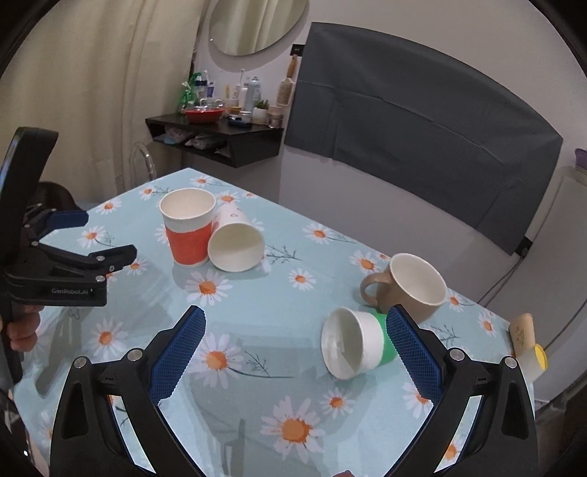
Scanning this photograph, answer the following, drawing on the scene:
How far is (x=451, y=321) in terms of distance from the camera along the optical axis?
0.989ft

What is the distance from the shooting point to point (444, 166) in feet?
2.16

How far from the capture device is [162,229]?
1.083ft

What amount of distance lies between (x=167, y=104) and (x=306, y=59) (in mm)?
748

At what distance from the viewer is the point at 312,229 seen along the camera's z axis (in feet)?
1.39

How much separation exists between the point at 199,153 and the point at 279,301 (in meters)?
0.82

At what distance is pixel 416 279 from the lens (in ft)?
0.95

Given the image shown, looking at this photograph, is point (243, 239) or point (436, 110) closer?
point (243, 239)

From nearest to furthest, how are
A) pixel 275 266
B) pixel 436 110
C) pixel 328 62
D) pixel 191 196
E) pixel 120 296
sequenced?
pixel 120 296 < pixel 191 196 < pixel 275 266 < pixel 436 110 < pixel 328 62

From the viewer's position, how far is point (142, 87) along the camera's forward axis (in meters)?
0.71

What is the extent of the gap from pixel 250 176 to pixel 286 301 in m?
0.97

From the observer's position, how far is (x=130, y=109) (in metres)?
0.73

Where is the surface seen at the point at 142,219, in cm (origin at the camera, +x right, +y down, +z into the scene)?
(-26.6, -4.3, 33.7)

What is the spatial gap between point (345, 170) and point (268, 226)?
0.60 meters

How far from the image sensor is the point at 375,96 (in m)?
0.67

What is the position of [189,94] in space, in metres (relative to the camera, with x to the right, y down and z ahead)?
(-0.537, -0.780, 0.896)

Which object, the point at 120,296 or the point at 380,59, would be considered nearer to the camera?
the point at 120,296

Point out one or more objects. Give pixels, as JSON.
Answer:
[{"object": "small beige-and-yellow cup", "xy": [528, 339]}]
